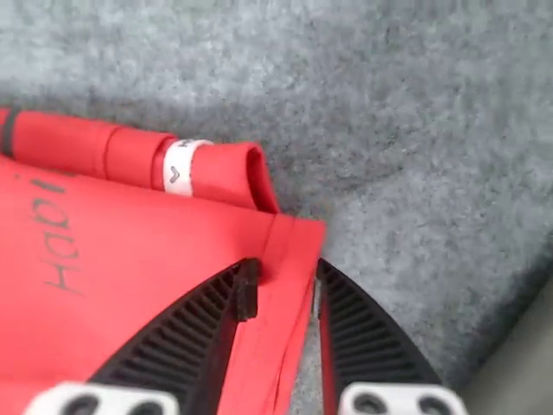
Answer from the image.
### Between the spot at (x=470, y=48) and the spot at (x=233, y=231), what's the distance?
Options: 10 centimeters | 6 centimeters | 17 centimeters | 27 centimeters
10 centimeters

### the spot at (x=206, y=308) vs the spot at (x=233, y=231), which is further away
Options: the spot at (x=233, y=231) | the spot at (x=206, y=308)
the spot at (x=233, y=231)

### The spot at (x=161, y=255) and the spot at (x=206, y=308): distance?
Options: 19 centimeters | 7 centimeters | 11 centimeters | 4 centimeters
4 centimeters

